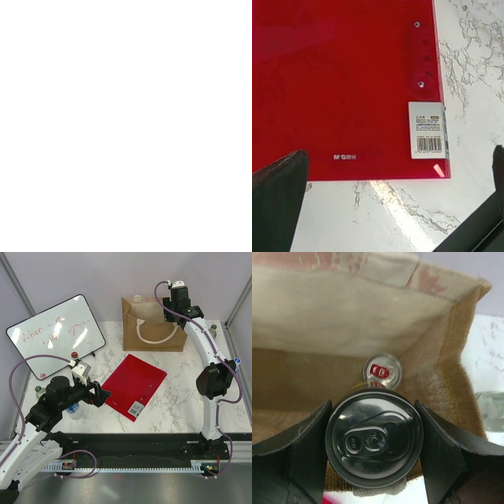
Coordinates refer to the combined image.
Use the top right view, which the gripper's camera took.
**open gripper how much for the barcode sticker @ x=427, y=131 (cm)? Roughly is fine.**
5 cm.

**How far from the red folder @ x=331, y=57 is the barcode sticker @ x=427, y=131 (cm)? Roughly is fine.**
15 cm.

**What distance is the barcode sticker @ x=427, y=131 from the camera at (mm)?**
390 mm.

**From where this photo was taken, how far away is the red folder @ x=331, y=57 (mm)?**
389 mm.

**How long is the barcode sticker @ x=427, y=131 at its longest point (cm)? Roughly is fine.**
7 cm.

